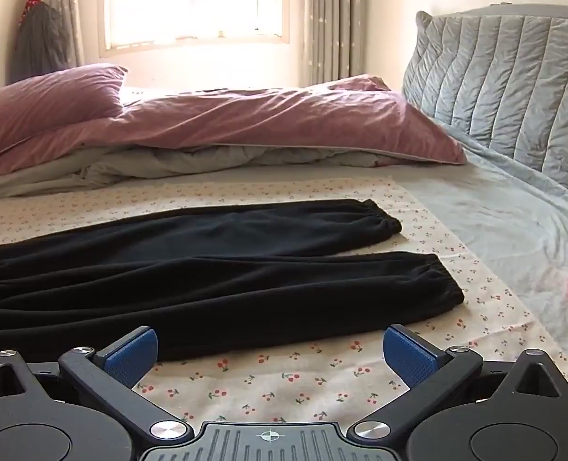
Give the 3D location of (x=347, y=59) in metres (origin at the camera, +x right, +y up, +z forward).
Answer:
(0.495, 1.325, 2.432)

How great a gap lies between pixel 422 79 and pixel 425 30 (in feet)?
1.006

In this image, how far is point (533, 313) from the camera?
412 mm

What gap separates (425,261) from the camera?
50.9cm

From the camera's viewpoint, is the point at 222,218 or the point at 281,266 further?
the point at 222,218

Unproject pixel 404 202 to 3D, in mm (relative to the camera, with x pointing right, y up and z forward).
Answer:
(269, 65, 746)

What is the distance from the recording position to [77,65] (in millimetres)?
2102

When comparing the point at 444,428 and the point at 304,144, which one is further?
the point at 304,144

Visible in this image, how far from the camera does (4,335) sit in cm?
31.3

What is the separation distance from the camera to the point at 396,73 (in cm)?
205.2

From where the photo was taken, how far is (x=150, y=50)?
89.88 inches

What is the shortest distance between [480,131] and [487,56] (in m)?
0.335

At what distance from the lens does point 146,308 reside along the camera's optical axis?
1.296 feet

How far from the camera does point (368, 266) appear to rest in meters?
0.502

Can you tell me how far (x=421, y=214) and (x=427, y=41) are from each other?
1340mm

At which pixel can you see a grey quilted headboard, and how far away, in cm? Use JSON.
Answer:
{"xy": [550, 96], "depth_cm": 79.8}

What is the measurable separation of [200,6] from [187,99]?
1.945m

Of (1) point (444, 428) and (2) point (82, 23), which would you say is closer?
(1) point (444, 428)
